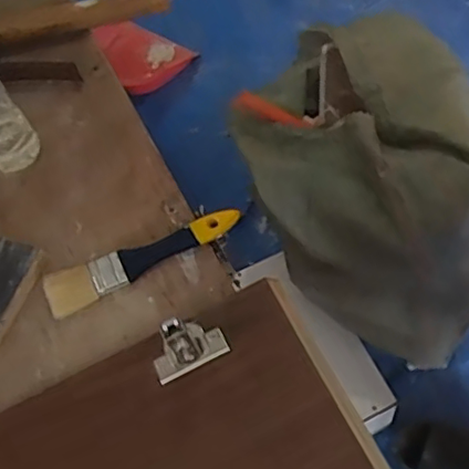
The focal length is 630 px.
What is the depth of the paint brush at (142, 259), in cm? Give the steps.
Opposite edges: (45, 295), (240, 219)
Physical span parallel to the image plane ≈ 19.4 cm
Span in pixels = √((240 − 45)² + (295 − 219)²) = 209 px
Depth = focal length × physical span ÷ span in pixels = 630 × 19.4 ÷ 209 = 58.5 cm
